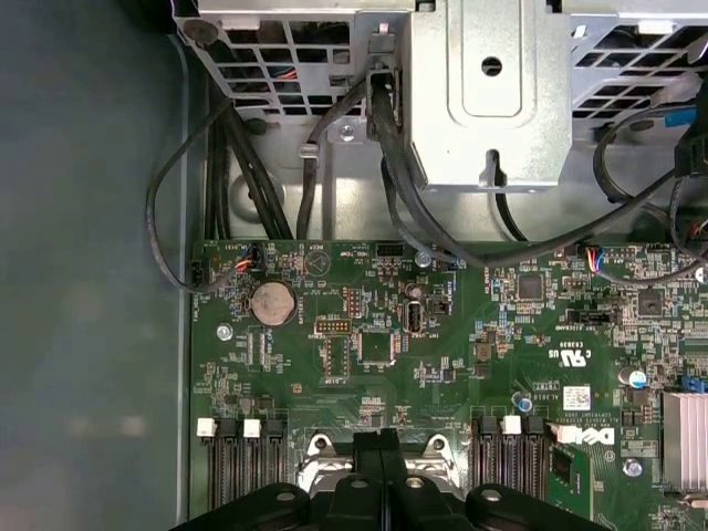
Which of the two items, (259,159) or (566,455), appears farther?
(259,159)

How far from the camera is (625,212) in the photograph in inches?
7.64

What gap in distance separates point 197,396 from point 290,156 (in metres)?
0.128

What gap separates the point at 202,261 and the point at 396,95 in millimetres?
114

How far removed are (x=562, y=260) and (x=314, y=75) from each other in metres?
0.142

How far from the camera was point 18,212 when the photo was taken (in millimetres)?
105

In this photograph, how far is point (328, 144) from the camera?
22.6cm

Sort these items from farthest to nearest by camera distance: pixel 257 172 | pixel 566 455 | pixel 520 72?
pixel 257 172, pixel 566 455, pixel 520 72

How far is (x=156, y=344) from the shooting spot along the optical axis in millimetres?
179

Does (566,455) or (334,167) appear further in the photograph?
(334,167)

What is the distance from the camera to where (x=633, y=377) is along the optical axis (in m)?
0.200

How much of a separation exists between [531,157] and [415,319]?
0.302 feet

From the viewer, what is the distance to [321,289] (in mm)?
210

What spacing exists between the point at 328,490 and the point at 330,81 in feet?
0.494

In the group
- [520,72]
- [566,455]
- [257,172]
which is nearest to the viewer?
[520,72]

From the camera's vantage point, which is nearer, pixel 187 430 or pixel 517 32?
pixel 517 32

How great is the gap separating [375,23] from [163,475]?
194 mm

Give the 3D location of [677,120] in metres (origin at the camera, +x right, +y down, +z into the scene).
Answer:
(0.150, -0.069, 0.200)

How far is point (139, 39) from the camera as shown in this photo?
16.3cm

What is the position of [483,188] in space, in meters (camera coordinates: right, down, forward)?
(0.041, -0.025, 0.134)

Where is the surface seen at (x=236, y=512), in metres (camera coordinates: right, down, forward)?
(-0.024, 0.051, 0.092)

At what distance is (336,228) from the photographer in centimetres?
22.5

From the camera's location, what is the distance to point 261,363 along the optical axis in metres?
0.209
